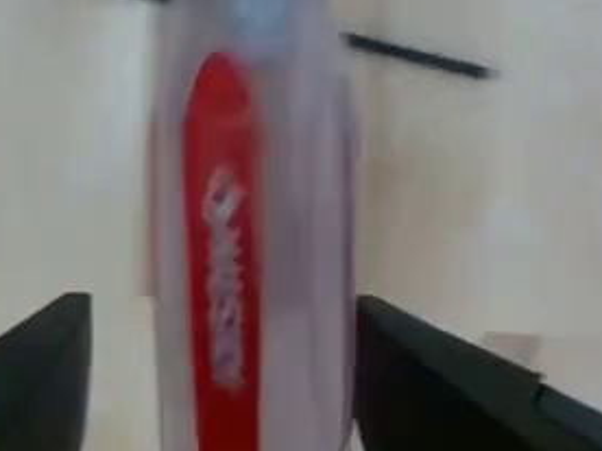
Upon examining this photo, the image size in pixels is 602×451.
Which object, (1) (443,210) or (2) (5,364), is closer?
(2) (5,364)

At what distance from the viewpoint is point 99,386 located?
0.631ft

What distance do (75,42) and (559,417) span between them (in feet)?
0.499

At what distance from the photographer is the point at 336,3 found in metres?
0.187

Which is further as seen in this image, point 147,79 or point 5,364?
point 147,79

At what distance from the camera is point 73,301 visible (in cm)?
9.8

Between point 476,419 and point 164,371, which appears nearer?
point 476,419

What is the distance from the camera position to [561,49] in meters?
0.194

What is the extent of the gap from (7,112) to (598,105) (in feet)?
0.505

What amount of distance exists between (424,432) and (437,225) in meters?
0.116

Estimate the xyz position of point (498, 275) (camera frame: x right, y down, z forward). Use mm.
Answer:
(50, 13, 199)

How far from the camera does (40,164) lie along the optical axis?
0.184 metres

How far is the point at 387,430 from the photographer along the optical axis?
0.094 metres

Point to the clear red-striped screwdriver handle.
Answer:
(236, 245)

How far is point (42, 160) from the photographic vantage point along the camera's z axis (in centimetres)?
18.4

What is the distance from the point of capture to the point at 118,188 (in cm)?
18.7

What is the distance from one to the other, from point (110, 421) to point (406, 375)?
130 millimetres

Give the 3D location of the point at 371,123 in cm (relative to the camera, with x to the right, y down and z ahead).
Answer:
(1.7, -2.7, 19.1)
